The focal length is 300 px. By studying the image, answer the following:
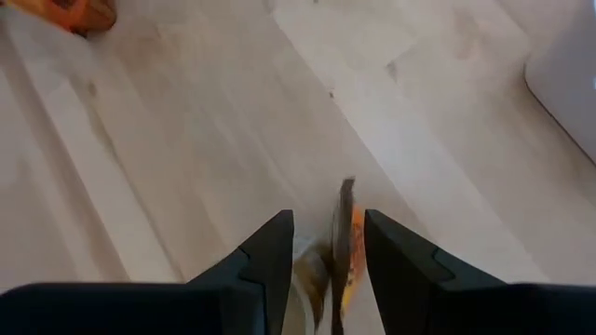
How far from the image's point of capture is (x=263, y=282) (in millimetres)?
59

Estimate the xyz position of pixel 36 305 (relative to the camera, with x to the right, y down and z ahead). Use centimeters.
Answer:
(-3.1, 1.6, 3.6)

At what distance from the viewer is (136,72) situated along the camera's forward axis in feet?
0.922

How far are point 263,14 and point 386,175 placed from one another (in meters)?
0.173

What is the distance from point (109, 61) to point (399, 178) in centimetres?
28.7

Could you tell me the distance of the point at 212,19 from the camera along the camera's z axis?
0.269 meters

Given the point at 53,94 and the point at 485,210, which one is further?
the point at 53,94

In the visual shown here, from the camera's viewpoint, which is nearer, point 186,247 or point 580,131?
point 580,131

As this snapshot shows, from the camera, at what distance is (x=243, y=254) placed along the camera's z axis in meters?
0.070

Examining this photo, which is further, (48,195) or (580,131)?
(48,195)

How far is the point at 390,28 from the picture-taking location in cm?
23.6

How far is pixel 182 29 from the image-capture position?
275 mm

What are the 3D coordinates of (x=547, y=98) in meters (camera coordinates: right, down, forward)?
(0.167, -0.048, 0.202)

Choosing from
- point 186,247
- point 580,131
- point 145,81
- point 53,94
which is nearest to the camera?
point 580,131

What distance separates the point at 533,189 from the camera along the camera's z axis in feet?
0.680

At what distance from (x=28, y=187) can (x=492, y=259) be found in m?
0.414

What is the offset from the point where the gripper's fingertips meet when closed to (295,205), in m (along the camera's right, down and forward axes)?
(-0.014, 0.010, 0.131)

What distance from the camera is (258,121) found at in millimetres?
252

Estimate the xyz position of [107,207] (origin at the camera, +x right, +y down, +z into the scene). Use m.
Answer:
(-0.176, 0.035, 0.275)

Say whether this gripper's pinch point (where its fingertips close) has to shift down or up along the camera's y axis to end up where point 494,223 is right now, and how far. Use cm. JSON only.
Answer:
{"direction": "down", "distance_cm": 2.0}

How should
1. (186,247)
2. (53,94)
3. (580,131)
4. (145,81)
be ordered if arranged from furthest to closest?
(53,94) > (145,81) > (186,247) > (580,131)

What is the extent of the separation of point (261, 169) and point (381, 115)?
0.342 feet

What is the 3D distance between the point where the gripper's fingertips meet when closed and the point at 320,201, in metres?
0.127

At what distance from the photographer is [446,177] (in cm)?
21.9

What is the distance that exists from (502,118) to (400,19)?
0.351 feet

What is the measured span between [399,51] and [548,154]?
0.127m

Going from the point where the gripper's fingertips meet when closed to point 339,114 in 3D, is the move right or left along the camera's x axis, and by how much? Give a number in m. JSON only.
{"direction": "right", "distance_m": 0.021}
